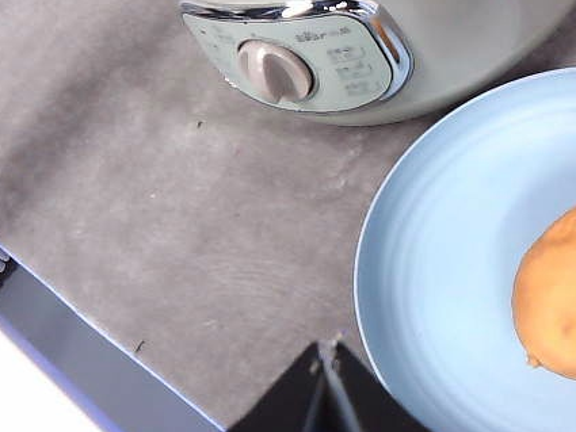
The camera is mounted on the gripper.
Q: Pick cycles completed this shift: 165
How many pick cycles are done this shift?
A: 165 pick cycles are done this shift.
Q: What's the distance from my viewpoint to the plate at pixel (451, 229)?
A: ~31.3 centimetres
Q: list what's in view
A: Blue plate, orange-brown rounded item, appliance with knob, grey surface, gripper fingers
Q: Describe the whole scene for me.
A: A light blue plate holding a rounded orange-brown item sits at the right on a mottled grey surface. Above it is part of a pale grey-green appliance with a knob and a chrome-trimmed control panel. Dark gripper fingers show at the bottom edge, and a dark strip with a blue edge runs across the lower left corner.
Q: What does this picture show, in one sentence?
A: A wrist camera view of a grey surface with a knob-controlled appliance at the top and a blue plate with an orange-brown item on it at the right.
